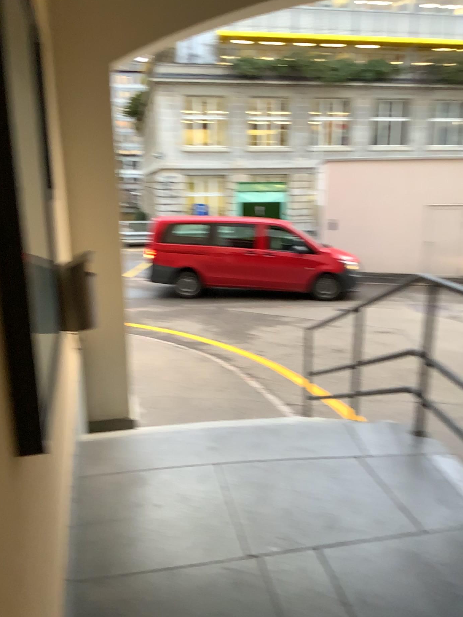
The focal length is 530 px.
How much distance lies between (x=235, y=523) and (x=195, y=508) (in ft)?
0.70

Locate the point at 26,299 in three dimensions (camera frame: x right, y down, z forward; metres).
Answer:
(-0.41, -0.02, 1.07)

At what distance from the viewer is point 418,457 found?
2838 millimetres

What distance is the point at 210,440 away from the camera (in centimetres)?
307

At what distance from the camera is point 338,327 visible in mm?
4564

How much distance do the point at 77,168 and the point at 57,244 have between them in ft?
5.35

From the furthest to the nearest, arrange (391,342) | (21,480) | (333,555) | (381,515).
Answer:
(391,342) > (381,515) > (333,555) > (21,480)

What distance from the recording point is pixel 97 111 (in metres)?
4.37

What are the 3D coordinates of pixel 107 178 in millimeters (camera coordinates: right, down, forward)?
(-1065, -1111, 4550)

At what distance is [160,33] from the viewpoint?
4.28 m

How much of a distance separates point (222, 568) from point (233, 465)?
0.76 metres

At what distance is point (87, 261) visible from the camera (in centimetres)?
463

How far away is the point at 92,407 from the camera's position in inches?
194

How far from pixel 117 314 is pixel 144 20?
2483 mm

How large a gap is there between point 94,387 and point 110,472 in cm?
220

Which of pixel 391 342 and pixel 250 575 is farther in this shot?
pixel 391 342

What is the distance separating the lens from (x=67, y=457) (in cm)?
192

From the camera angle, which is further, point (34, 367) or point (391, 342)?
point (391, 342)

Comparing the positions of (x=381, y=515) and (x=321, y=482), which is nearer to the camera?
(x=381, y=515)

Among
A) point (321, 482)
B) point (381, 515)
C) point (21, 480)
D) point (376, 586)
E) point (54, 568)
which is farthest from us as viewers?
point (321, 482)

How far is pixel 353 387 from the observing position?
4.12 meters

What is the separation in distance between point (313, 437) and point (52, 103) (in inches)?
105

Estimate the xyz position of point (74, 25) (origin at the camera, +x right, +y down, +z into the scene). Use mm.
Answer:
(-1245, -2245, 4202)
